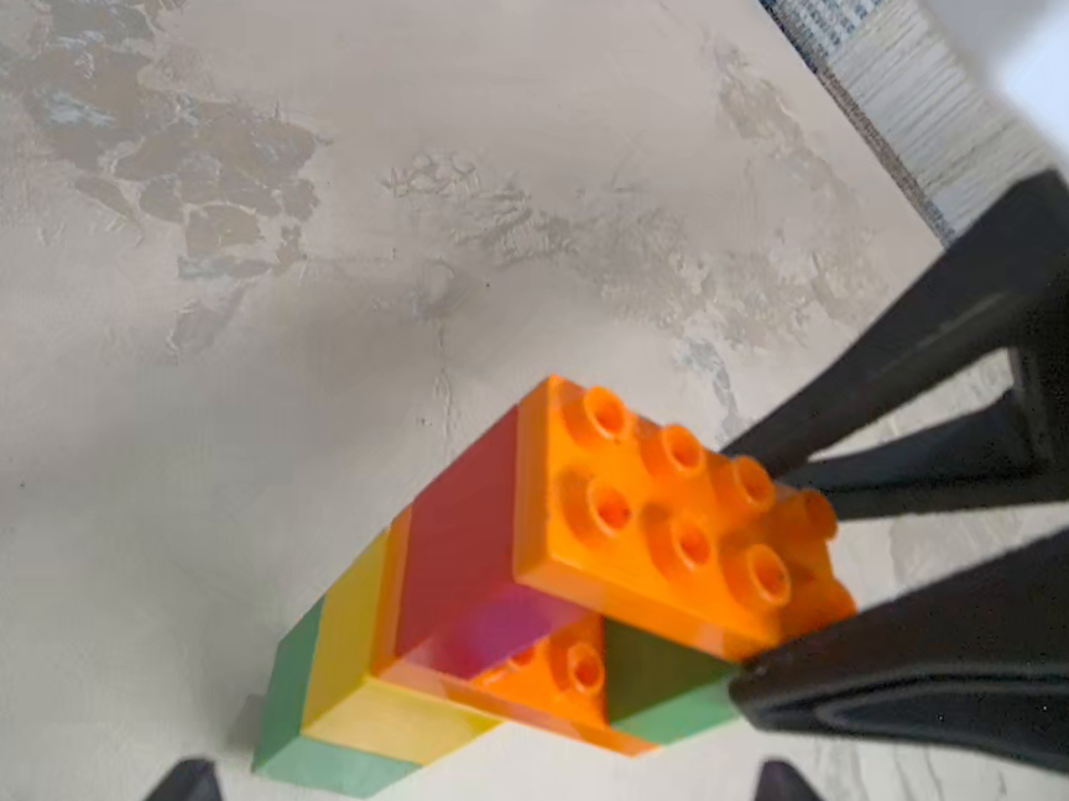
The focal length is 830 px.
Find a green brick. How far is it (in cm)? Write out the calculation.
Location: (667, 682)
Endpoints: (606, 672), (734, 717)
Apparent span = sqrt((734 - 606)**2 + (717 - 672)**2) = 136 px
True span ~ 2.4 cm
Depth = focal length * true span / apparent span = 830 * 2.4 / 136 = 14.6 cm
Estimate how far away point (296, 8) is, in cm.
38.0
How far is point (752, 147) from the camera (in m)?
0.528
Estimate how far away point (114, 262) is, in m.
0.274
